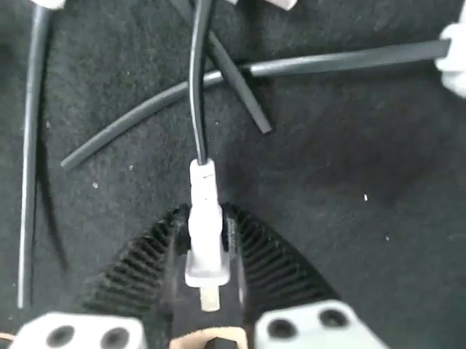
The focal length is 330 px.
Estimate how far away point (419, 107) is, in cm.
11.4
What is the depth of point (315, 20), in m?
0.102
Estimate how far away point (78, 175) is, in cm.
13.5
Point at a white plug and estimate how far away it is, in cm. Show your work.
Pixel: (207, 261)
Edge pixels: (207, 163), (207, 310)
Size in the image = 310 - 163 = 147 px
Physical size: about 5.5 cm
Distance from the camera = focal length * physical size / size in the image = 330 * 5.5 / 147 = 12.3 cm
